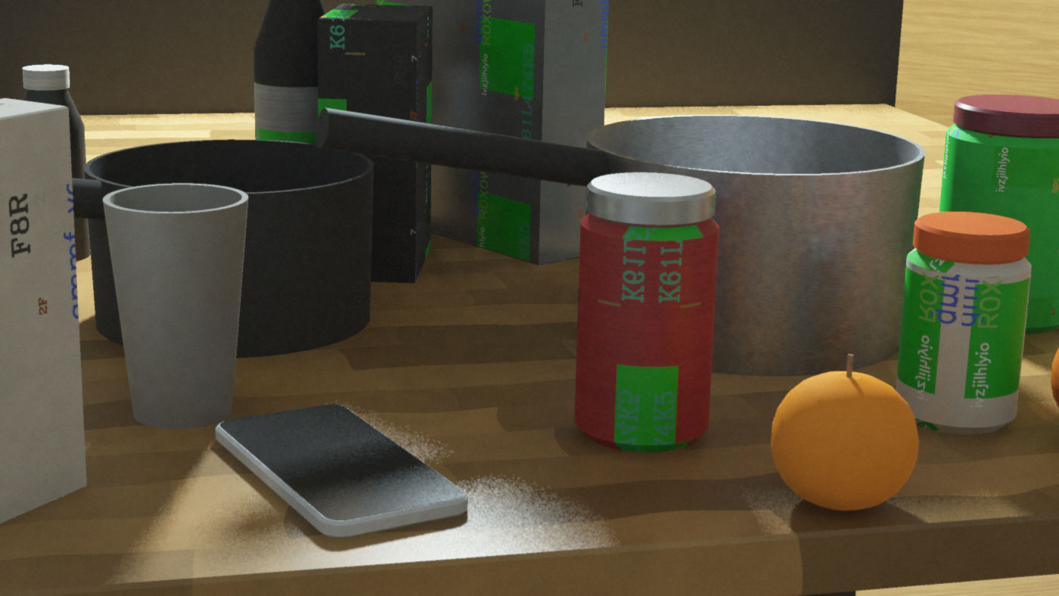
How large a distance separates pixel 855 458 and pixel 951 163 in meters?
0.366

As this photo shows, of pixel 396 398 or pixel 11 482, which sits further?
pixel 396 398

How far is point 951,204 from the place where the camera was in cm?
105.1

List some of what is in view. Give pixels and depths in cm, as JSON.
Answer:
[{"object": "phone", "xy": [340, 470], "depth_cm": 77.8}, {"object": "jar", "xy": [646, 311], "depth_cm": 80.9}]

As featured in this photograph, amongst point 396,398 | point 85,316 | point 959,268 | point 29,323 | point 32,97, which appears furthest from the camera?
point 32,97

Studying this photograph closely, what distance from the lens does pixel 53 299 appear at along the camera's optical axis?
0.737 meters

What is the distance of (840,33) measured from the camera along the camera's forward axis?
1.904m

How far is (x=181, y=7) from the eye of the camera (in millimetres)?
1733

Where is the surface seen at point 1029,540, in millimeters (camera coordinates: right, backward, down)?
(225, -769, 109)

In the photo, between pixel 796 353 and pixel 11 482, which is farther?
pixel 796 353

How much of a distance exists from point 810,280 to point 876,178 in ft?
0.218

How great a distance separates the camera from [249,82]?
1768mm

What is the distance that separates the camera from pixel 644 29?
72.86 inches

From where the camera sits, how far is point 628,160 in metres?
0.959

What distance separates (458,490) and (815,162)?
0.442 m

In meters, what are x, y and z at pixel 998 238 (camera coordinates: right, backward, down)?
(0.230, -0.840, -0.029)

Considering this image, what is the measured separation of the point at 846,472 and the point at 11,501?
1.179ft

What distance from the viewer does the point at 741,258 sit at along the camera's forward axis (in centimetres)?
93.7
